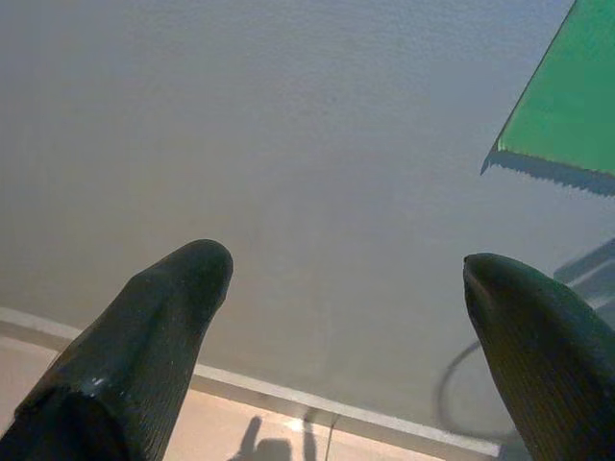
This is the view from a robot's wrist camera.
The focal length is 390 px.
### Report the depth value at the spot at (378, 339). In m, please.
0.501m

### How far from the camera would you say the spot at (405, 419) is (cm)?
70.5cm

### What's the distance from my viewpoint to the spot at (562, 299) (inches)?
2.9in

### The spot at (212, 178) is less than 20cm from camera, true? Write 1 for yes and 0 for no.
0

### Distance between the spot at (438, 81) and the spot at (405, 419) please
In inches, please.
25.2in

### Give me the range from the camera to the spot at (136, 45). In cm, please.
26.8cm

